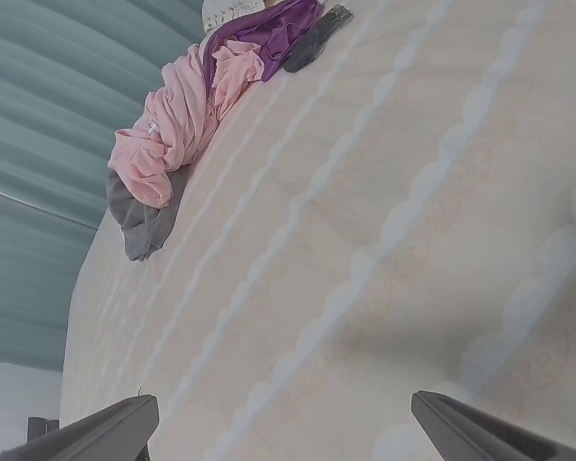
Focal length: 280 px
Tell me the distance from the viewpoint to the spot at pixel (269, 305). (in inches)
7.6
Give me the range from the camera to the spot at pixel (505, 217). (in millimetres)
109
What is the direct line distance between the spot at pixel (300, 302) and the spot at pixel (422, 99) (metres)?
0.154
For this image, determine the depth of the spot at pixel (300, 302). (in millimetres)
175
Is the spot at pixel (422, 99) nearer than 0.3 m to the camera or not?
yes
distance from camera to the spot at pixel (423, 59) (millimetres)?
175
